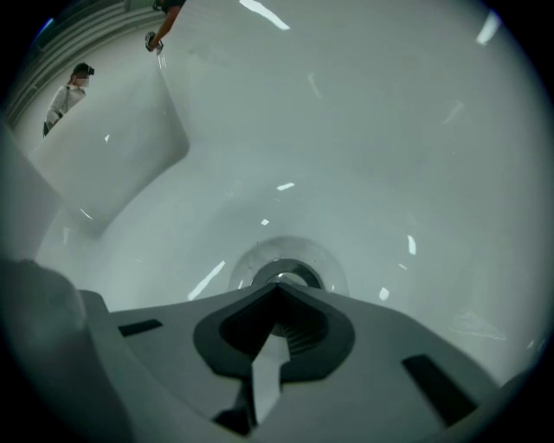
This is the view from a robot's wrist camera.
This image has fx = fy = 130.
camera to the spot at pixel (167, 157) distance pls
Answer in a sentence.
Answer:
The spot at pixel (167, 157) appears at a camera distance of 32.2 cm.
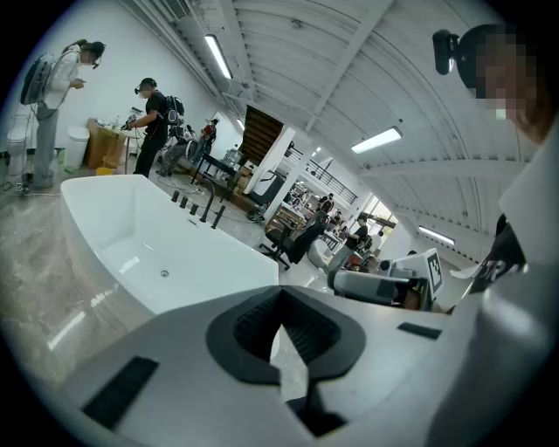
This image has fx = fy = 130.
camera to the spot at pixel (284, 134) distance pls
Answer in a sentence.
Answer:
The spot at pixel (284, 134) appears at a camera distance of 310.7 cm.
